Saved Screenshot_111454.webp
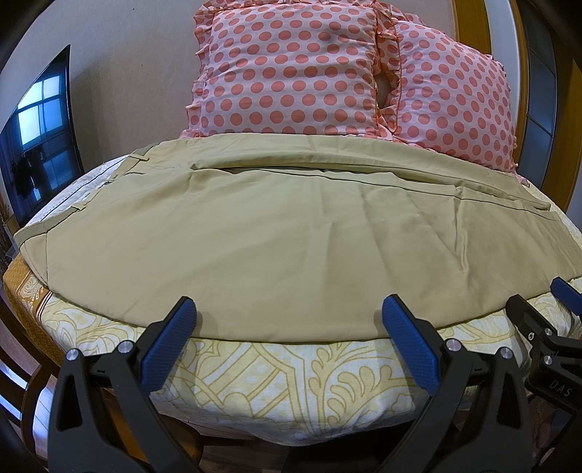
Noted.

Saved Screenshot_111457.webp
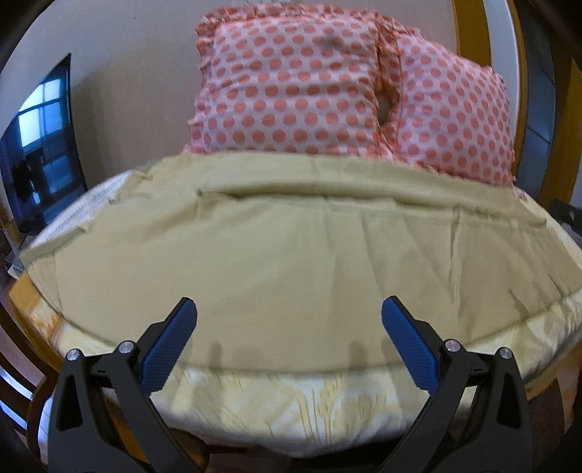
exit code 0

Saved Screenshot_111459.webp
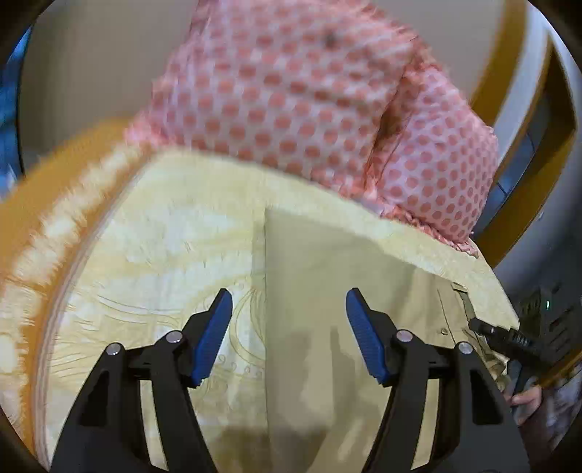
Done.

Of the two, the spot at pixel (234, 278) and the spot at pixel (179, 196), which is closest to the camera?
the spot at pixel (234, 278)
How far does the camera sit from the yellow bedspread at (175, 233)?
21.3 centimetres
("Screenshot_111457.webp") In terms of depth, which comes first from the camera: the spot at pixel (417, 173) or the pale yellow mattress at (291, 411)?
the pale yellow mattress at (291, 411)
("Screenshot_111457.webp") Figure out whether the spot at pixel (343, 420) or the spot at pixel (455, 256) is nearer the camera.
the spot at pixel (343, 420)
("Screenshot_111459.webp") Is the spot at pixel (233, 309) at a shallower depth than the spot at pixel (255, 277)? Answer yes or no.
yes
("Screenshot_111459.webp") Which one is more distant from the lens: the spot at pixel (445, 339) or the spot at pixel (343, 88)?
the spot at pixel (343, 88)
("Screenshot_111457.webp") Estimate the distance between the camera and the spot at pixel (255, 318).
15.5 centimetres
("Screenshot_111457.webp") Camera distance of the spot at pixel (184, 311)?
9.9 centimetres
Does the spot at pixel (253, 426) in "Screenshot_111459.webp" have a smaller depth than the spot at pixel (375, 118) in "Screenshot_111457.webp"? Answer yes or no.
yes
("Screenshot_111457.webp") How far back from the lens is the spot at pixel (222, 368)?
12.3 centimetres
